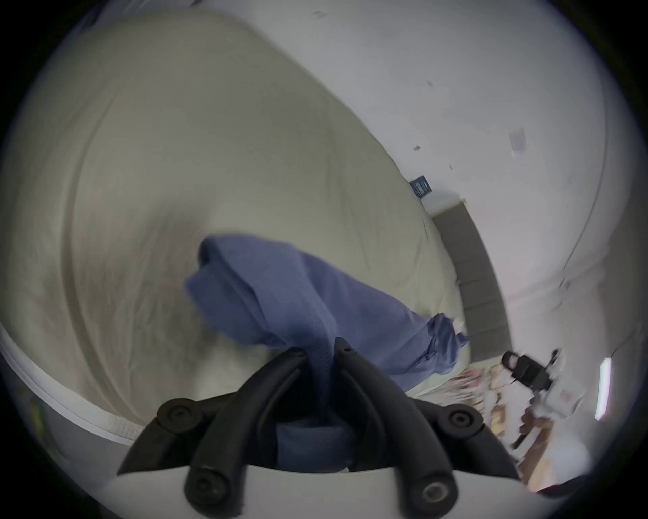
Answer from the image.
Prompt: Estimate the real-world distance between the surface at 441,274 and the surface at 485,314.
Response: Around 16.9 inches.

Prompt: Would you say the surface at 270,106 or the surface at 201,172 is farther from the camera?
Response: The surface at 270,106 lies farther out.

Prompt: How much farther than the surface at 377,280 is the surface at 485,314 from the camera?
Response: by 19.4 inches

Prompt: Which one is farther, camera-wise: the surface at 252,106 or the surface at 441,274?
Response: The surface at 441,274, I'd say.

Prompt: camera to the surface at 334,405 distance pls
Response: Roughly 3.0 inches from the viewpoint.

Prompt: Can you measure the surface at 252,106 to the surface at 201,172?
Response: About 7.0 inches, straight-line.

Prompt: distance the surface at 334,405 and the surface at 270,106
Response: About 15.6 inches.

